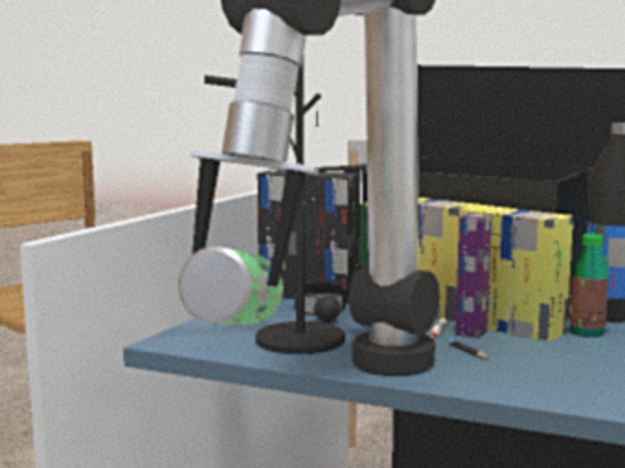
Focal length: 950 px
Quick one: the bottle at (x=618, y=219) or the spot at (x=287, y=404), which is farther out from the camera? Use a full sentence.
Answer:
Comparing the spot at (x=287, y=404) with the bottle at (x=618, y=219), the object at greater depth is the spot at (x=287, y=404).
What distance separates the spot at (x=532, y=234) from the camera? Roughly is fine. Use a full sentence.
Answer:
The distance from the camera to the spot at (x=532, y=234) is 1.4 m.
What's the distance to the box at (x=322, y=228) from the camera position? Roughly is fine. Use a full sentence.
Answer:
Seen from the camera, the box at (x=322, y=228) lies at a depth of 1.6 m.
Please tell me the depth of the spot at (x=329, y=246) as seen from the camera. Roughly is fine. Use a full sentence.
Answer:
The estimated depth of the spot at (x=329, y=246) from the camera is 1.6 m.
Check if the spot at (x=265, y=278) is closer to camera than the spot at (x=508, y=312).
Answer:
yes
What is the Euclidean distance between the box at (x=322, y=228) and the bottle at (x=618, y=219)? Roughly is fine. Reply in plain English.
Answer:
Straight-line distance, the box at (x=322, y=228) to the bottle at (x=618, y=219): 0.5 m.
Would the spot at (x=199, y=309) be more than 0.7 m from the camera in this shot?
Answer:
yes
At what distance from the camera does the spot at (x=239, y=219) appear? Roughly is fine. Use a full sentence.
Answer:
The distance from the camera to the spot at (x=239, y=219) is 1.9 m.
